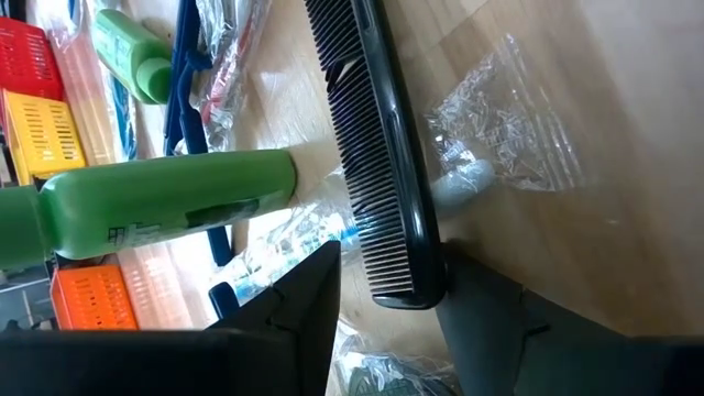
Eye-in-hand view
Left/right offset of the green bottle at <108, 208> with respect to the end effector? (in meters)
0.079 meters to the left.
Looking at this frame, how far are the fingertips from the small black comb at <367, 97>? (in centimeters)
Approximately 4.9 centimeters.
